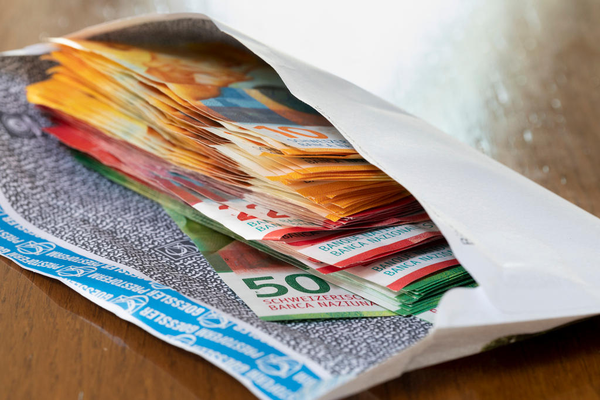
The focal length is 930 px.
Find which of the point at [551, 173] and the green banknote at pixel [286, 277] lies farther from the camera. The point at [551, 173]
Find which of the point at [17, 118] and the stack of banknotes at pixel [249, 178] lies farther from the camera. The point at [17, 118]
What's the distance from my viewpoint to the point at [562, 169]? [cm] Around 38.4 cm
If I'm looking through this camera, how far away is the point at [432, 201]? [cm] Around 26.5 cm
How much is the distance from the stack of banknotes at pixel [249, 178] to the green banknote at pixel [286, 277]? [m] Around 0.040 m
